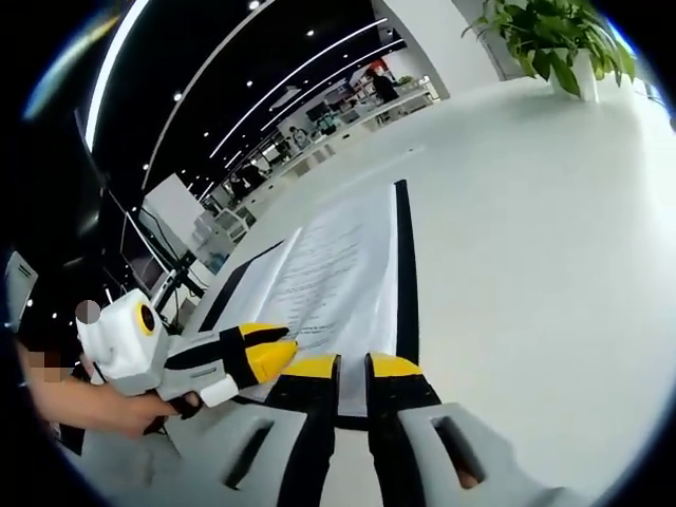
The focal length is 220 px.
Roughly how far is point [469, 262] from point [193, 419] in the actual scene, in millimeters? 387
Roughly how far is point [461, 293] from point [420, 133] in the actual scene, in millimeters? 496
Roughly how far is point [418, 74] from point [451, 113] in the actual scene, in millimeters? 6163
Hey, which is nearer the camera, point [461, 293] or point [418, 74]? point [461, 293]
